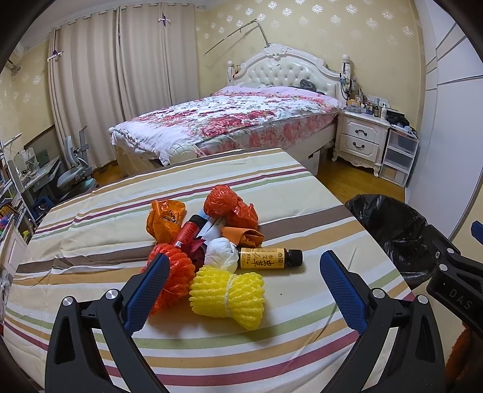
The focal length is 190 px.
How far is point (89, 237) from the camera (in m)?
0.251
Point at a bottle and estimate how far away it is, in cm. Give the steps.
Position in the image: (265, 257)
Edge pixels: (238, 258), (302, 258)
Apparent size = 302 - 238 = 64 px
Physical size: about 7.0 cm
Depth = focal length * physical size / apparent size = 190 * 7.0 / 64 = 20.8 cm
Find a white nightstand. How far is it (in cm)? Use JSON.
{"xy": [361, 134], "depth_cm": 139.1}
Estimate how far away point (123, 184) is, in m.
0.394
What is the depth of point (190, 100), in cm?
275.0
